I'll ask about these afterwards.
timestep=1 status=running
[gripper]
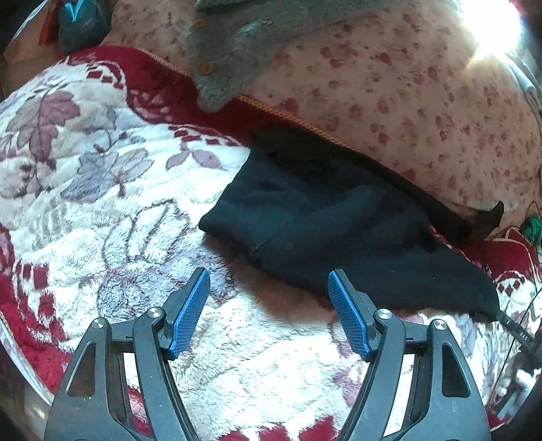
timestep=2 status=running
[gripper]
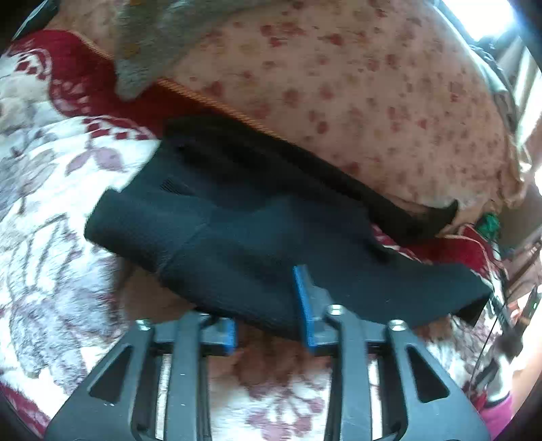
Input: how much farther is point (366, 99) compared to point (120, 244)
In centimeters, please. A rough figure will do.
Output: Subtracting the depth of point (120, 244) from that of point (366, 99) gives 20 cm.
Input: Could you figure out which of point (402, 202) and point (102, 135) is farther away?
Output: Between point (102, 135) and point (402, 202), the one that lies farther from the camera is point (402, 202).
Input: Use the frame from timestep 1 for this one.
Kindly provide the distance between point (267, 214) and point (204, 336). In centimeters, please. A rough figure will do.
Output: Measured in 3D, the distance from point (267, 214) to point (204, 336) is 11 cm.
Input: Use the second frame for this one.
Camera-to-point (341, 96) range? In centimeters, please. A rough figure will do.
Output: Point (341, 96) is at a depth of 28 cm.
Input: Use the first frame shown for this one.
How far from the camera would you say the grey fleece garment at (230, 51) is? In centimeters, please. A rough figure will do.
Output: Looking through the camera, the grey fleece garment at (230, 51) is about 25 cm away.
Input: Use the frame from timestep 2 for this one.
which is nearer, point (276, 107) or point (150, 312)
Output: Looking at point (276, 107) and point (150, 312), the camera sits closer to point (150, 312).
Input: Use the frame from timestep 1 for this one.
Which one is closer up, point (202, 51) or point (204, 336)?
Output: Weighing point (202, 51) against point (204, 336) for camera distance, the nearer is point (204, 336).
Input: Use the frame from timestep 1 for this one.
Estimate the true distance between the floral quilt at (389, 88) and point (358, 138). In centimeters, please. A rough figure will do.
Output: The estimated distance from point (358, 138) to the floral quilt at (389, 88) is 13 cm.
